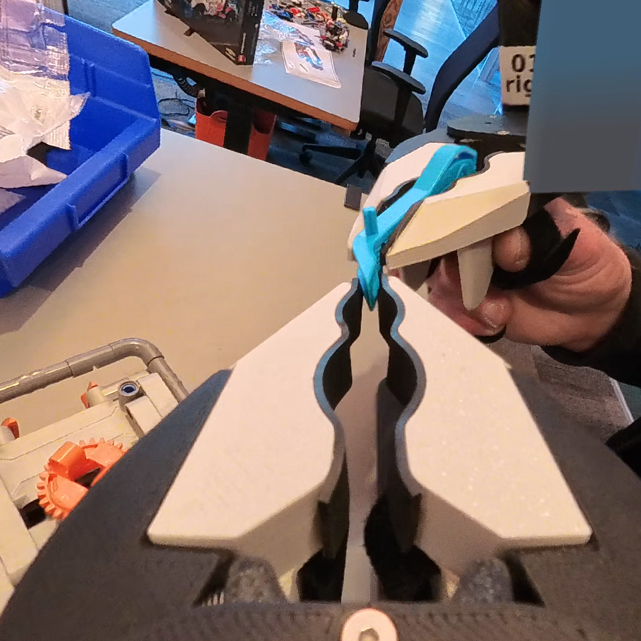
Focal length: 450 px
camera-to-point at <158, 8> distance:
1612 millimeters.
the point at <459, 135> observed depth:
218 millimeters.
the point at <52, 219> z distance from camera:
309 millimeters.
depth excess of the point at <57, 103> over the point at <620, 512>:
308 millimeters.
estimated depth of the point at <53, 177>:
369 millimeters.
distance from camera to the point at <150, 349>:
201 millimeters.
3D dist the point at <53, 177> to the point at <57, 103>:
55 millimeters.
